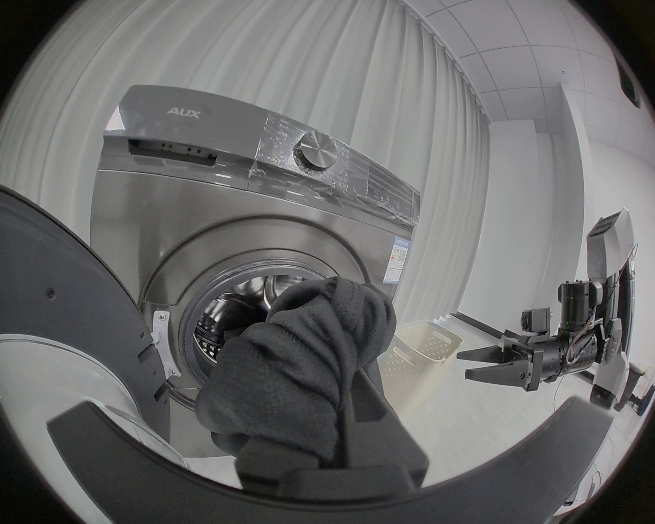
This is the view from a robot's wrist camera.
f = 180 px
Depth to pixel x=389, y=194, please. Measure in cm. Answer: 32.6 centimeters
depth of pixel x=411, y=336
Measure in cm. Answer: 83.8 centimeters
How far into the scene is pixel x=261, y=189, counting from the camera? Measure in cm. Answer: 21.3 centimeters
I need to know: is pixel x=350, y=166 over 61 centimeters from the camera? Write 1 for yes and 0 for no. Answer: 0
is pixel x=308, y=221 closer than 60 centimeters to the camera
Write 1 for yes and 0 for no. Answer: 1
